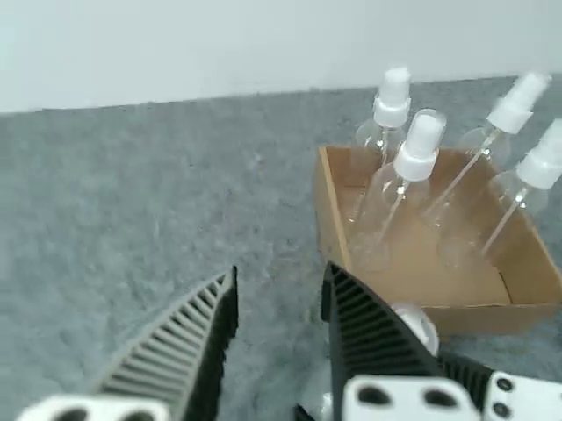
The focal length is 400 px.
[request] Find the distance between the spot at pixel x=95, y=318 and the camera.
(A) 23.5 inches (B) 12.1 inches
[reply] (B) 12.1 inches
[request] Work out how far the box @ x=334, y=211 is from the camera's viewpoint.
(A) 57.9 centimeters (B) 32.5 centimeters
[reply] (B) 32.5 centimeters
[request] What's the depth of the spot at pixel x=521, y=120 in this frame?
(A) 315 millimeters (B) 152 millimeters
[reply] (A) 315 millimeters
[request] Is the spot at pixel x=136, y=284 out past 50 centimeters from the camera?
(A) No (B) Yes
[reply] (A) No
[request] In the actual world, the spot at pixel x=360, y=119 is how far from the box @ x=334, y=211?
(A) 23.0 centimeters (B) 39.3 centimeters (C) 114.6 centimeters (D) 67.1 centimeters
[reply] (A) 23.0 centimeters
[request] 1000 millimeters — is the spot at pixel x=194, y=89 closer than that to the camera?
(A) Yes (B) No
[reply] (A) Yes
